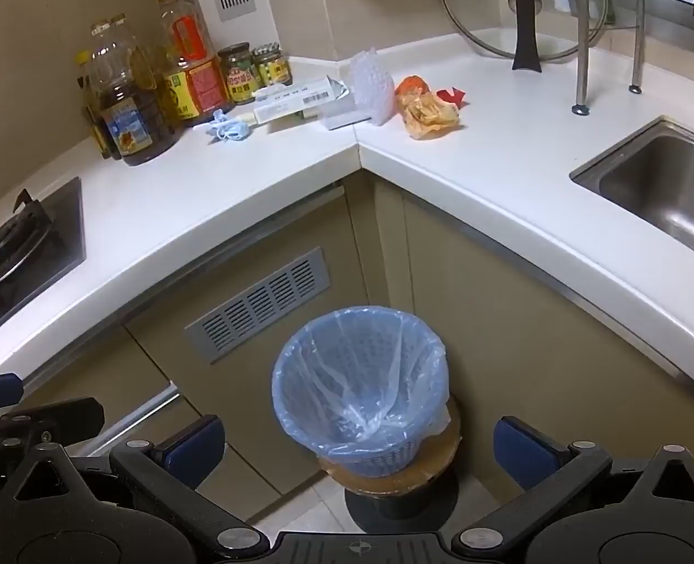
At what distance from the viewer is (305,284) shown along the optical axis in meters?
0.62

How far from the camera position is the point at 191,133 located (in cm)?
71.7

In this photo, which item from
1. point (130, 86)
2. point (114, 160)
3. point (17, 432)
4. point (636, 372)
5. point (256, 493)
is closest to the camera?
point (17, 432)

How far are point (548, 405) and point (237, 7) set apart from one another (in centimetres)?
91.6

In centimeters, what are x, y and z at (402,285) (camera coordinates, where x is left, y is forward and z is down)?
(-9.2, 68.3, 0.6)

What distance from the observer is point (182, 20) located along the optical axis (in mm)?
605

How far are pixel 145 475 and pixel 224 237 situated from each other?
42.9 centimetres

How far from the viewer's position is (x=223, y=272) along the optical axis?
0.53m

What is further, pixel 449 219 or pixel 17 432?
pixel 449 219

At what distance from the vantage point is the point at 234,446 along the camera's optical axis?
2.347 feet

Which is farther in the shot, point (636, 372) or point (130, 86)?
point (130, 86)

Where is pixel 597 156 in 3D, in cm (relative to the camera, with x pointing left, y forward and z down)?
(-30.6, 42.5, -16.2)

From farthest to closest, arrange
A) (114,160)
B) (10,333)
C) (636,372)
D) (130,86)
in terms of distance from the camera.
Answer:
(114,160), (130,86), (10,333), (636,372)

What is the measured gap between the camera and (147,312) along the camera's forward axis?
481 millimetres

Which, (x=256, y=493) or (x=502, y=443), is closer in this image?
(x=502, y=443)

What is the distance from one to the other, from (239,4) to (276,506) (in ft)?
4.00

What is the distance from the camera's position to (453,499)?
0.92 metres

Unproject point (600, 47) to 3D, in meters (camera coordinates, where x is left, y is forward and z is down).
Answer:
(-0.514, 0.635, -0.503)

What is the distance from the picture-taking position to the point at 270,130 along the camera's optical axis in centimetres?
62.1

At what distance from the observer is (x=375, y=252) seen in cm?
67.4

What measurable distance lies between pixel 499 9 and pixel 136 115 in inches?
32.35

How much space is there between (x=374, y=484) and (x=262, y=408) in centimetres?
24.0

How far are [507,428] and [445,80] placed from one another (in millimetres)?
712
